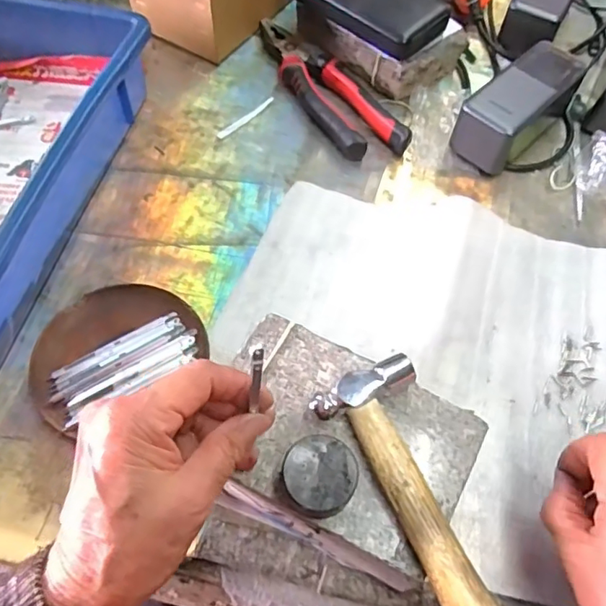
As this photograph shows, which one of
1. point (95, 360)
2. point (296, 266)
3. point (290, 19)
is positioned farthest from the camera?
point (290, 19)

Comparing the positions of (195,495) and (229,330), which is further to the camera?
(229,330)

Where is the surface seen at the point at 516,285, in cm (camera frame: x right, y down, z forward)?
(16.6, -1.4, 42.3)

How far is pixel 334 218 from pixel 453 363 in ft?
0.505

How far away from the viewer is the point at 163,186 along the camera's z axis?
1.540 feet

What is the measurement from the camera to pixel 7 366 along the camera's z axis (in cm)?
38.3

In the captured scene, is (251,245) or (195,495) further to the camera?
(251,245)

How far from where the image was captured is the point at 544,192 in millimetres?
484

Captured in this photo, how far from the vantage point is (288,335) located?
0.334 meters

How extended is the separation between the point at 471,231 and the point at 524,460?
0.169 meters

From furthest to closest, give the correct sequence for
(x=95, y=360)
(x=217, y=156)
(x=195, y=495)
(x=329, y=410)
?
(x=217, y=156), (x=95, y=360), (x=329, y=410), (x=195, y=495)

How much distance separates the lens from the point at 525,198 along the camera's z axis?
47.9 centimetres

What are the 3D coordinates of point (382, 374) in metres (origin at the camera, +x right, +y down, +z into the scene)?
(0.044, 0.040, 0.304)

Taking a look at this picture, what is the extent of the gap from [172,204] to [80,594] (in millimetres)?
319

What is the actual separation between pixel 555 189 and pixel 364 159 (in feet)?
0.563

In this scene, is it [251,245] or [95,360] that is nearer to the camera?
[95,360]

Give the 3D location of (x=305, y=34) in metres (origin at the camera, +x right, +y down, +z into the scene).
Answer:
(0.003, -0.285, 0.579)

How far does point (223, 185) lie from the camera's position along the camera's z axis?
46.8cm

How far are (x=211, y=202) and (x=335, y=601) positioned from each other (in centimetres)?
30.9

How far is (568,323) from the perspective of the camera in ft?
1.366

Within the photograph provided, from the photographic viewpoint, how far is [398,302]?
406 mm

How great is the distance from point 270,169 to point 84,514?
0.334 metres

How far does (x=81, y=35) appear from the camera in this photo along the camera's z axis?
1.601ft
